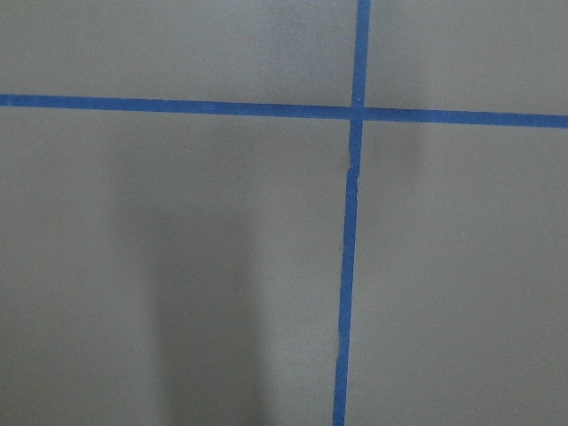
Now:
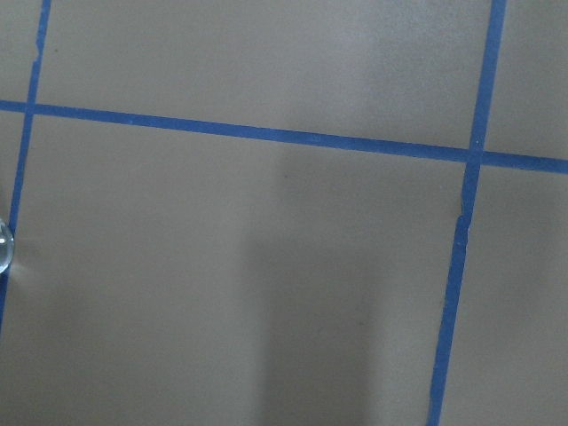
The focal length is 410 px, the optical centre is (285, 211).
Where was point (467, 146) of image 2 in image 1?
[349, 104]
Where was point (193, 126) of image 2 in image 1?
[79, 103]
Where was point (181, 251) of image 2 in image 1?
[84, 233]
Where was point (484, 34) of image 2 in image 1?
out of view
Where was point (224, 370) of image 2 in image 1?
[145, 344]
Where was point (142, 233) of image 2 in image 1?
[39, 220]
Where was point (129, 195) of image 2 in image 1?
[18, 182]
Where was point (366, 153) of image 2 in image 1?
[259, 118]
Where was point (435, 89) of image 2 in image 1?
[316, 51]
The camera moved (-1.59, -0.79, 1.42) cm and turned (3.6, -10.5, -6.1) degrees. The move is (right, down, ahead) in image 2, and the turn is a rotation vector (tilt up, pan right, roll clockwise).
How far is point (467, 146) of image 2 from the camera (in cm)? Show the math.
In image 1: (349, 104)
Lens distortion: small
With the camera's turn undone = (349, 104) rotated by (-3.6, 10.5, 6.1) degrees = (438, 138)
Shift in x = 438 - 467 = -29 px
Pixels from centre = 438 - 285 = 153 px
Depth = (focal length * move right - pixels from centre * move ahead) / shift = (410 * (-1.59) - 153 * 1.42) / (-29) = (-651.9 - 217.26) / (-29) = -869.16 / (-29) = 30.0 cm
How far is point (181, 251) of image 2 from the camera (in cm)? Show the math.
In image 1: (84, 233)
Lens distortion: small
With the camera's turn undone = (84, 233) rotated by (-3.6, 10.5, 6.1) degrees = (167, 240)
Shift in x = 167 - 181 = -14 px
Pixels from centre = 167 - 285 = -118 px
Depth = (focal length * move right - pixels from centre * move ahead) / shift = (410 * (-1.59) - (-118) * 1.42) / (-14) = (-651.9 - (-167.56)) / (-14) = -484.34 / (-14) = 34.6 cm
